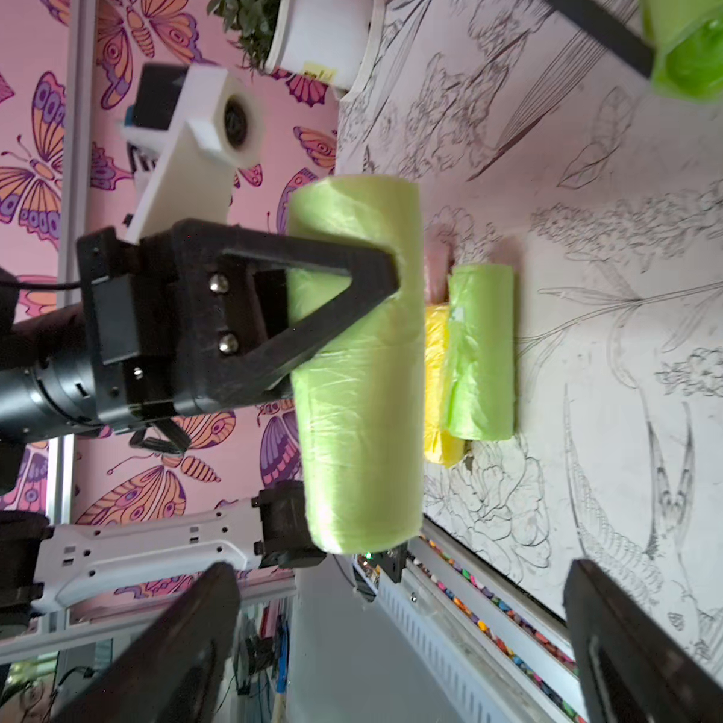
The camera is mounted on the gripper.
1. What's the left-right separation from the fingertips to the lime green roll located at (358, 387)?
Left: 16 millimetres.
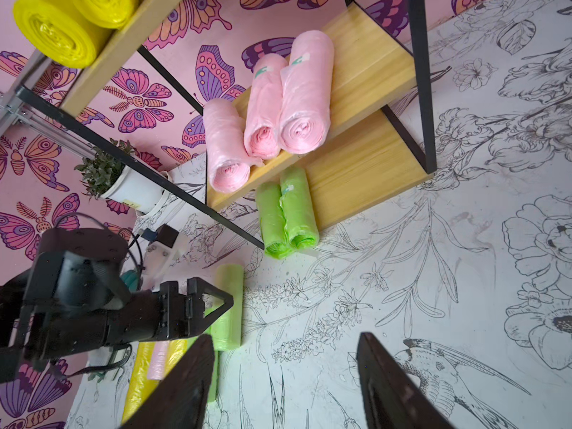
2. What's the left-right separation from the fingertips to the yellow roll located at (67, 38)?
Left: 178 millimetres.
